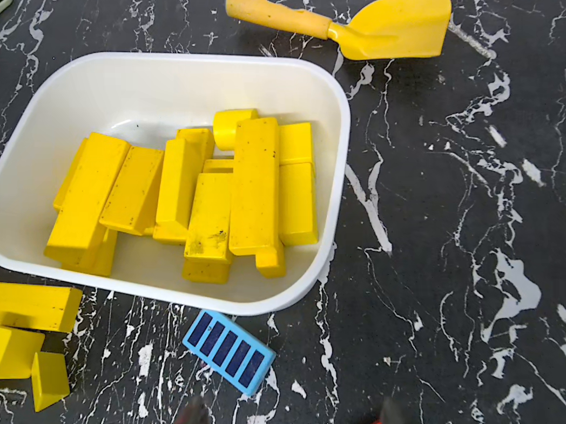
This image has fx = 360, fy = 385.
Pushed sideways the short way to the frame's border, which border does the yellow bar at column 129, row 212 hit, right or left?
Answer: Left
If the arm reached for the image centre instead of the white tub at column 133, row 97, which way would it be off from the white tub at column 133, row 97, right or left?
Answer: Right
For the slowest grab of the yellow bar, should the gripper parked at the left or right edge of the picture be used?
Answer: Right
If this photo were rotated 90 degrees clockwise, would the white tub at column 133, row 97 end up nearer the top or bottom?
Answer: Top
